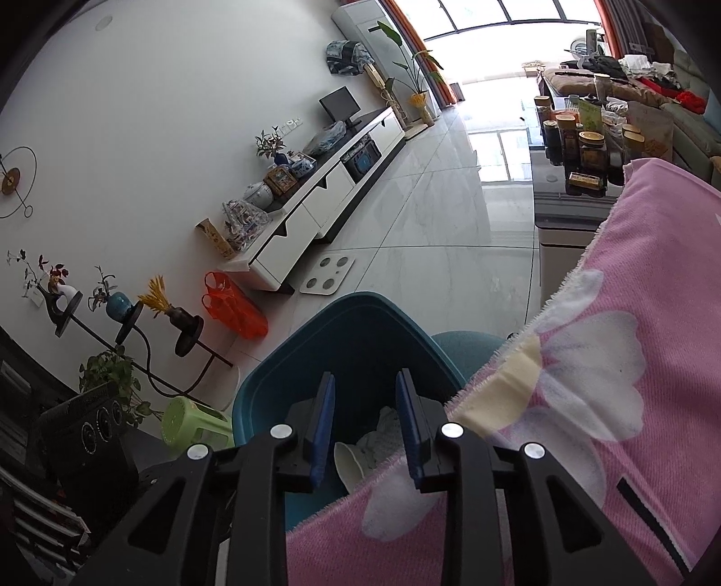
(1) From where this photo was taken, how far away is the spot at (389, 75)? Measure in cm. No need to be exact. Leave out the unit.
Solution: 208
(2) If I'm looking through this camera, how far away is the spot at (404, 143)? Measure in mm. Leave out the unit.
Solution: 2250
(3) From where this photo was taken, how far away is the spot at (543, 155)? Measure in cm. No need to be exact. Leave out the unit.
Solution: 70
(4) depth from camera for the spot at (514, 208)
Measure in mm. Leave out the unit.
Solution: 1142
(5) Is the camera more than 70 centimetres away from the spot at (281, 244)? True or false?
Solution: true
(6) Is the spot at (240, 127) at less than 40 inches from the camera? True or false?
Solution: false
